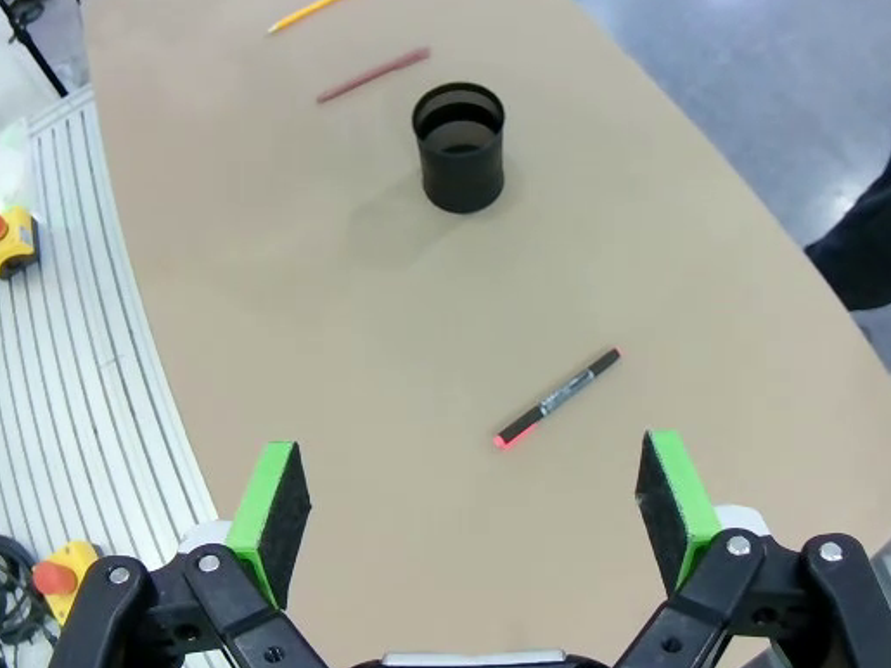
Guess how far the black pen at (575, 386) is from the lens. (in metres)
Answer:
0.521 metres
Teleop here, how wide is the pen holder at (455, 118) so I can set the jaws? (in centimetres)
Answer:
7.0 centimetres
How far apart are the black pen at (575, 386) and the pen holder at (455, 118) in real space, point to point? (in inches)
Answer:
10.8 inches
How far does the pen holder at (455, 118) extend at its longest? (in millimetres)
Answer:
121 millimetres
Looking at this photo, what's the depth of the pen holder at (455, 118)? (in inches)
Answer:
23.3 inches
